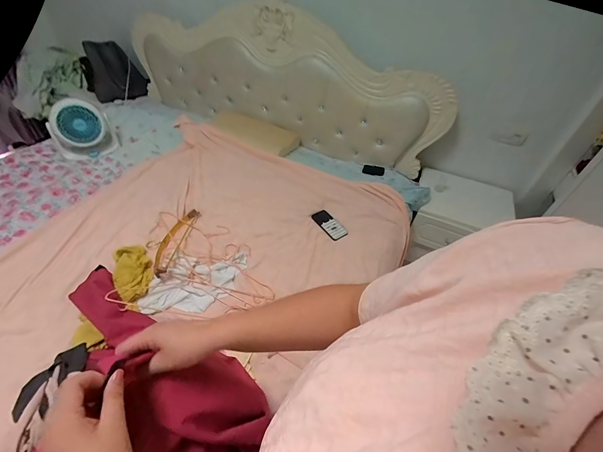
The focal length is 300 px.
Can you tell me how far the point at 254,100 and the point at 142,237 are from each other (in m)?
0.875

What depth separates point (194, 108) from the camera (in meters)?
1.645

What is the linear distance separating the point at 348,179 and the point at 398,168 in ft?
0.970

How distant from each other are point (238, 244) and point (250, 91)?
33.12 inches

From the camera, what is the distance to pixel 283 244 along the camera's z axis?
42.25 inches

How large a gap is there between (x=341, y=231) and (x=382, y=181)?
327 millimetres

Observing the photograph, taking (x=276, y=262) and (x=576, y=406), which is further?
(x=276, y=262)

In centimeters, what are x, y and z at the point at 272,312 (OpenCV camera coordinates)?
(-3.8, 11.3, 38.9)

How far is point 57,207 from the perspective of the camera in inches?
42.71

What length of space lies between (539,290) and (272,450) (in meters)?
0.230

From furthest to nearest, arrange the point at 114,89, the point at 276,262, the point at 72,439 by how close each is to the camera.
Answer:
the point at 114,89 > the point at 276,262 > the point at 72,439

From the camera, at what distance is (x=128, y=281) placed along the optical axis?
889 mm

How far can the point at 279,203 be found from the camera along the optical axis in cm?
120.7

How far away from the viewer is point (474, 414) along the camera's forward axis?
147 millimetres

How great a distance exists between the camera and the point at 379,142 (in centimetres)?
136.5

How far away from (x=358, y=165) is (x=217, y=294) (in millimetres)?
879

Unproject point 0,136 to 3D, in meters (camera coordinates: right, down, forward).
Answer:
(-1.825, -0.546, 1.802)

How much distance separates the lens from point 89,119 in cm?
122.6

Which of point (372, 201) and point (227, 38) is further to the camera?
point (227, 38)

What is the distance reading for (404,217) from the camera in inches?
48.34

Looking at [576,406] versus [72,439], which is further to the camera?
[72,439]

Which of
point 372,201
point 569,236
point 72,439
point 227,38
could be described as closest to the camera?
point 569,236

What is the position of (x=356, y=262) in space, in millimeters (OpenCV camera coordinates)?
(204, 137, 1097)
